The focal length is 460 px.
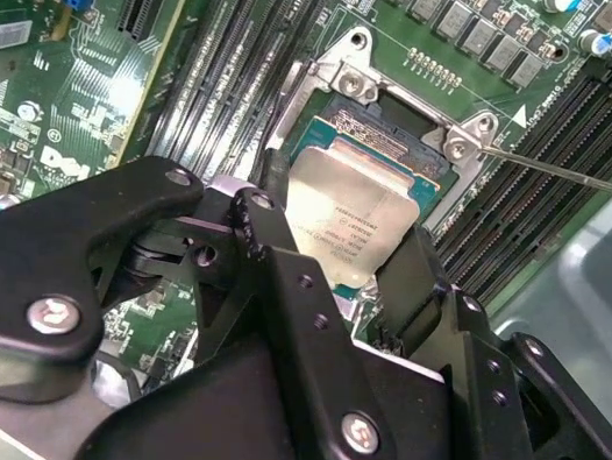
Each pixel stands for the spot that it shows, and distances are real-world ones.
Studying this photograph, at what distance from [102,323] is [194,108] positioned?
0.399 ft

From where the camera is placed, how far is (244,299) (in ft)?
0.30

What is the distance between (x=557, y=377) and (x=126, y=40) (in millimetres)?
168

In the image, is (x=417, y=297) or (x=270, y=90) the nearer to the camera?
(x=417, y=297)

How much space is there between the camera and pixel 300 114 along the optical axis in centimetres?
17.1

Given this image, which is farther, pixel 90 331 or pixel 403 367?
pixel 403 367

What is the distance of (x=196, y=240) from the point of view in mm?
103

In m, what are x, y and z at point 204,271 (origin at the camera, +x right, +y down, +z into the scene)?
(-0.023, 0.010, 0.106)

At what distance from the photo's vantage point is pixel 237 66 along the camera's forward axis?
0.535ft

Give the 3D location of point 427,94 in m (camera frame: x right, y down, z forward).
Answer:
(0.044, -0.049, 0.167)

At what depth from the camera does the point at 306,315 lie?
77 millimetres

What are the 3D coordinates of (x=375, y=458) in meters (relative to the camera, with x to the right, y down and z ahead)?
(0.009, 0.029, 0.058)

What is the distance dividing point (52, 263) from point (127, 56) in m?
0.12

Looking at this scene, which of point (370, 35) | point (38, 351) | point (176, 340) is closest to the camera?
point (38, 351)

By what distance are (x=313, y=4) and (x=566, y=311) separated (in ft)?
0.49

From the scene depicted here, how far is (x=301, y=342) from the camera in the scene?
71 mm

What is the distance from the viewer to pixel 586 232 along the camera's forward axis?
190 millimetres

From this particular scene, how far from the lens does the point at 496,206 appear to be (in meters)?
0.19

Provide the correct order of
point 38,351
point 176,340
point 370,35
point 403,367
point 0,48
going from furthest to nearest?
point 176,340 → point 370,35 → point 0,48 → point 403,367 → point 38,351

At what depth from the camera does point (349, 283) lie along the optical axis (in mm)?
158

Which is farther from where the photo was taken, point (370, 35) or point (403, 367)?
point (370, 35)

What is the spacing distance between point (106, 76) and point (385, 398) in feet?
0.49

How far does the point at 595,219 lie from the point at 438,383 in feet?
0.46
